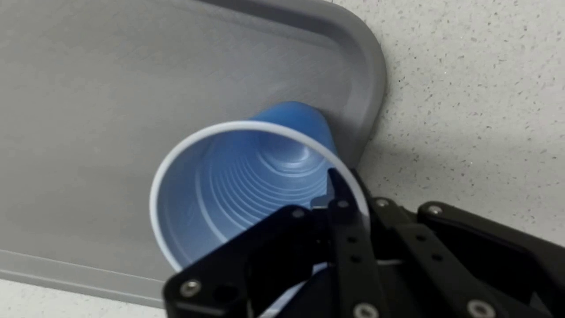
Which one's further back, the point at (35, 270) or the point at (291, 86)?

The point at (35, 270)

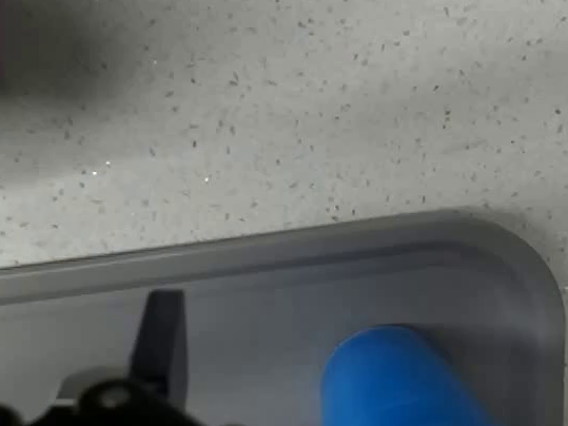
Which one's further back, the point at (347, 420) or the point at (564, 304)?

The point at (564, 304)

